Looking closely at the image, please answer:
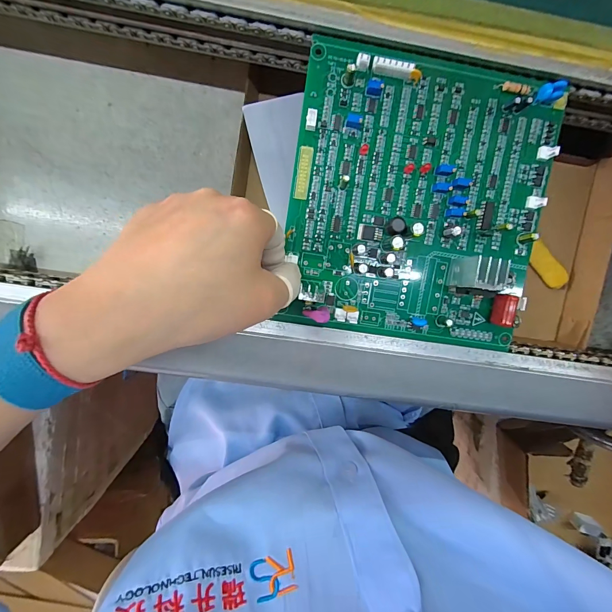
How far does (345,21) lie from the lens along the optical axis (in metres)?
0.206

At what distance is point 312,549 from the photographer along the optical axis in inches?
6.92

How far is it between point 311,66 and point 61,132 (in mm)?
248

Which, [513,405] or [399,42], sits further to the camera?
[513,405]

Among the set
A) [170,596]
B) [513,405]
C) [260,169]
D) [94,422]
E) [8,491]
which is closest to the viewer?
[170,596]

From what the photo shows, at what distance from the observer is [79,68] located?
299 millimetres

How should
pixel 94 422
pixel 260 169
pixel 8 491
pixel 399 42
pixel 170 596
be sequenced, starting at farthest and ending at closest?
pixel 94 422
pixel 8 491
pixel 260 169
pixel 399 42
pixel 170 596

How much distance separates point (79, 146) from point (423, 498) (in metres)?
0.403

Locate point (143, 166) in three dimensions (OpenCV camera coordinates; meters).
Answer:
(-0.155, -0.133, 0.310)

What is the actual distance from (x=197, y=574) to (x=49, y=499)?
523mm

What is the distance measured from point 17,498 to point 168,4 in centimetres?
59.7

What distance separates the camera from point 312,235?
0.226m

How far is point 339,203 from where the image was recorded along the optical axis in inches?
8.86

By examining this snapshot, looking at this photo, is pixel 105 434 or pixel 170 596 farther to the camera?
pixel 105 434

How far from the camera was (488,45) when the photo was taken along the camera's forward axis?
21.0 centimetres

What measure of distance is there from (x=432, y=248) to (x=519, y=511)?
47.1 cm

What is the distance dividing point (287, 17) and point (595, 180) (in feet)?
1.106

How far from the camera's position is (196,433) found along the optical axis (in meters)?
0.357

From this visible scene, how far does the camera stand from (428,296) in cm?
23.7

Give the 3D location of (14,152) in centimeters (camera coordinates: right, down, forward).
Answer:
(-27.2, -14.3, 30.3)

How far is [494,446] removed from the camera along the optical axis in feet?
1.747

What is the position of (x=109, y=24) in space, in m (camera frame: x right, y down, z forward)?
(-0.140, -0.201, 0.232)

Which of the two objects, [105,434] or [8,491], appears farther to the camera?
[105,434]
